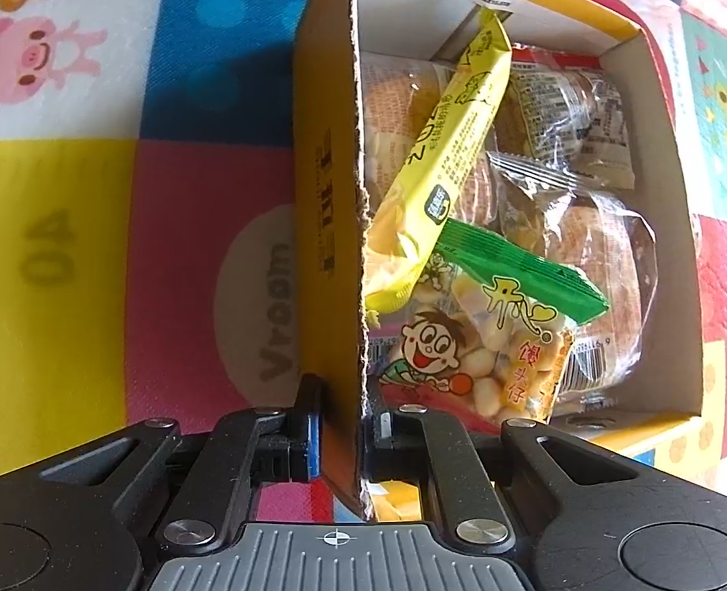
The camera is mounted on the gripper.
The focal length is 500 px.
play mat pixel	(x=2, y=229)
pixel of the long yellow snack packet	(x=450, y=149)
yellow cardboard box pixel	(x=327, y=202)
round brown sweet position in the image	No round brown sweet in this image.
